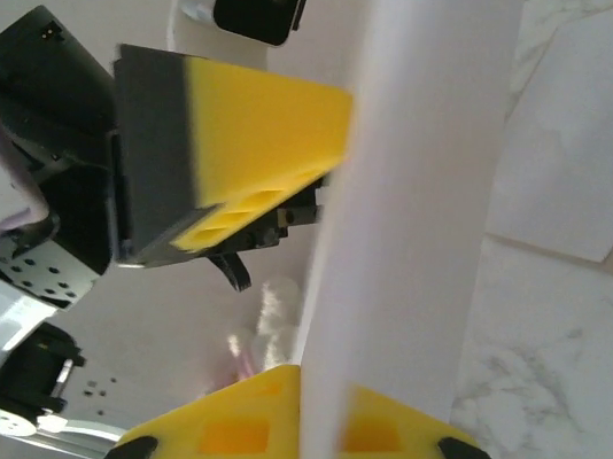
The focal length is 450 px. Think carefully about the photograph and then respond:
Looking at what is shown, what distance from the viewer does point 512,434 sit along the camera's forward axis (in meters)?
0.400

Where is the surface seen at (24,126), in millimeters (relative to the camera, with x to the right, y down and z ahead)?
(-127, -46, 198)

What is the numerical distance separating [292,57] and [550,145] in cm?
44.6

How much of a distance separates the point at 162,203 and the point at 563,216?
453 mm

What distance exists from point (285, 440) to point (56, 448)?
784mm

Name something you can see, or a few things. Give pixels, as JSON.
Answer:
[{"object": "sheet", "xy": [424, 166]}]

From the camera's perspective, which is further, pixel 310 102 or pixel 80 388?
pixel 80 388

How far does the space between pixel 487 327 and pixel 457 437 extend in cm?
44.7

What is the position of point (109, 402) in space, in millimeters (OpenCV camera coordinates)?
(-203, 178, 464)

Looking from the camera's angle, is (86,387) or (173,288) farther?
(173,288)

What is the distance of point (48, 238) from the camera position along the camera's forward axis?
9.26 inches

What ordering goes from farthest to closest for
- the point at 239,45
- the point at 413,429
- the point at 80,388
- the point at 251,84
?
the point at 80,388 → the point at 239,45 → the point at 251,84 → the point at 413,429

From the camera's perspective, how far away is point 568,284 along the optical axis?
41.8 centimetres

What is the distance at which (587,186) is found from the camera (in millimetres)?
446

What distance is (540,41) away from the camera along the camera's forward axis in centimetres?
61.1

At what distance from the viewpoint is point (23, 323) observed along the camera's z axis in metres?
0.311

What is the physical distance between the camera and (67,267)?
0.252m

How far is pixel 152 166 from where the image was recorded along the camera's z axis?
11.0 cm
